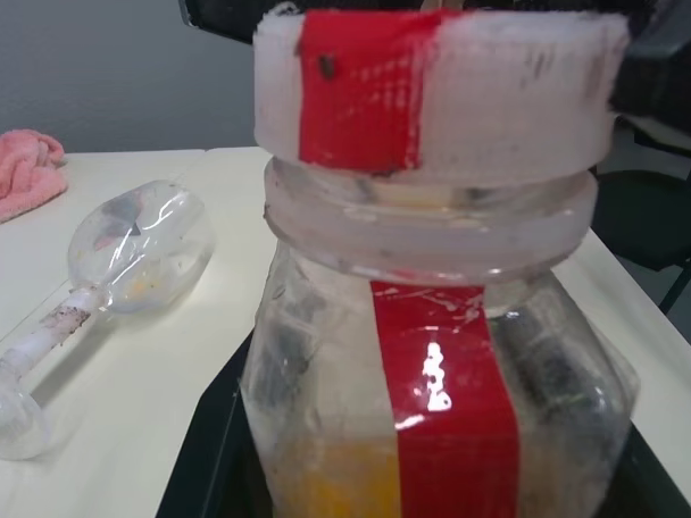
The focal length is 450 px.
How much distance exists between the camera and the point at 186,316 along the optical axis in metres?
0.30

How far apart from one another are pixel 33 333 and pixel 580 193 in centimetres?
26.0

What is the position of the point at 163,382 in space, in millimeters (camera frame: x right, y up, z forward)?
(-100, -68, 249)

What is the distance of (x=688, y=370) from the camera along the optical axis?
9.25 inches

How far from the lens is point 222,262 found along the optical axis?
352 millimetres

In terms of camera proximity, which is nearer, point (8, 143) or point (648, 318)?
point (648, 318)

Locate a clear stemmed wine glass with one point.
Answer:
[94, 278]

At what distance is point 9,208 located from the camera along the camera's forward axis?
47.3cm

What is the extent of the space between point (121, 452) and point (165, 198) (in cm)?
16.8

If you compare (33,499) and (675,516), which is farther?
(33,499)

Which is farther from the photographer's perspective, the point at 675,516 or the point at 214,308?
the point at 214,308

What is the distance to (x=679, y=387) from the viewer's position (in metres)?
0.22

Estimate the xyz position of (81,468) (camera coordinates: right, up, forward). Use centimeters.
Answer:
(-12.0, -9.6, 20.4)

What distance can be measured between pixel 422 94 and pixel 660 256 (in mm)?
1064

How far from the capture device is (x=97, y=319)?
11.84 inches

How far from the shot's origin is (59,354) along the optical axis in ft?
0.90

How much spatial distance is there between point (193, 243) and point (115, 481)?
6.84 inches

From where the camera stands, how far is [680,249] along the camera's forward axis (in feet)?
2.97
